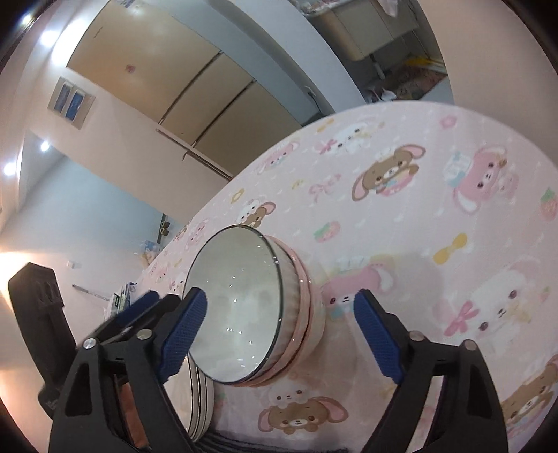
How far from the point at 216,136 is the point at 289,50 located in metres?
0.661

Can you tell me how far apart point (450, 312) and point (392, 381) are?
0.218ft

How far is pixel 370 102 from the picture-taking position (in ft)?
4.281

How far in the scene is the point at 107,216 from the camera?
95.92 inches

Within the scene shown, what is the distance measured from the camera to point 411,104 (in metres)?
0.207

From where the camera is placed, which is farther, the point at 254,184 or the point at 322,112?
the point at 322,112

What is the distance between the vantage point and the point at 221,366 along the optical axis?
0.426ft

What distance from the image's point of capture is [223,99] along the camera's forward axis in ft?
3.078

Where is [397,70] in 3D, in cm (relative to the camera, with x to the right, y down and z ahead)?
(105.2, -142.8, 124.6)

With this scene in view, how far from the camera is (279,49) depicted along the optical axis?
0.906 meters

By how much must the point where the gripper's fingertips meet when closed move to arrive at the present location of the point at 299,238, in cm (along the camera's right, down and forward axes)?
(2.4, -3.0, 11.2)

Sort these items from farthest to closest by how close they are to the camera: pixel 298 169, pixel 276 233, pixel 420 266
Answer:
pixel 298 169, pixel 276 233, pixel 420 266

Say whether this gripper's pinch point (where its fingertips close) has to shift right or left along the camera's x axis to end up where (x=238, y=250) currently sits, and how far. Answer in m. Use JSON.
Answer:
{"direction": "left", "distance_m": 0.031}

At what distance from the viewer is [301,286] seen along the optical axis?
12.6cm

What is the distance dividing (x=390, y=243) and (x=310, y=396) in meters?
0.153

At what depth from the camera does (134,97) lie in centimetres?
77.0

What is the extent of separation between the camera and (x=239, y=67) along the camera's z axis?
833 millimetres

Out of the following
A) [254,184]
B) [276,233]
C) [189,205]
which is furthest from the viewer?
[189,205]

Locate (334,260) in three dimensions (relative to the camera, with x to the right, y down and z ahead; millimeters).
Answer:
(54, 27, 200)

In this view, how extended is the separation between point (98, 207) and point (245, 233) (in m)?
3.469

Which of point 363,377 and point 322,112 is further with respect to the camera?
point 322,112

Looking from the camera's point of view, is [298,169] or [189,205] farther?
[189,205]

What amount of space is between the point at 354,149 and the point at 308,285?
194 millimetres

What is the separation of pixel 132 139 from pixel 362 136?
1774mm

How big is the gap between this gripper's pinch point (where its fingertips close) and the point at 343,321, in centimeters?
7.6

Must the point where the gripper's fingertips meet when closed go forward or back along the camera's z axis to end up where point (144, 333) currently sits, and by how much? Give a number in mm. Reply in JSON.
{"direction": "back", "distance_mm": 62}

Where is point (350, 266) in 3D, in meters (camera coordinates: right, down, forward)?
(0.066, 0.031, 0.185)
